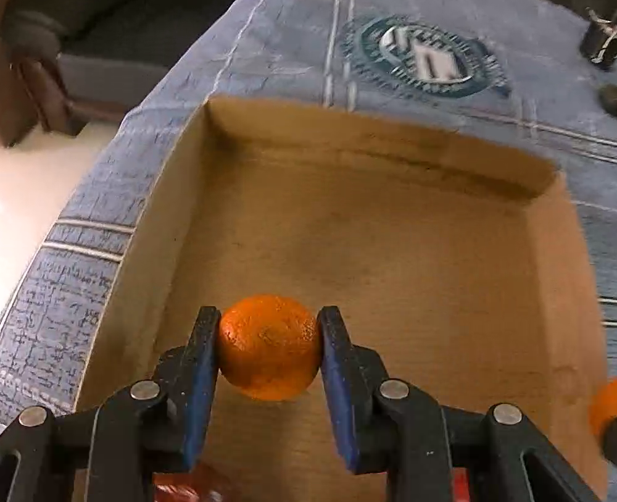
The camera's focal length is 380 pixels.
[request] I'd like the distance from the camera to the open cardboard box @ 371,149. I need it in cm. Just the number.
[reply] 18.8
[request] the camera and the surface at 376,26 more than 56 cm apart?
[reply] no
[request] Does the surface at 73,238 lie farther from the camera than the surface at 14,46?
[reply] no
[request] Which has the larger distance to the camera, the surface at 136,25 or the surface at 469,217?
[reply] surface at 136,25
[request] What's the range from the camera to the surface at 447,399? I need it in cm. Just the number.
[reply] 14.8
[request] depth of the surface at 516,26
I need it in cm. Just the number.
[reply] 34.6
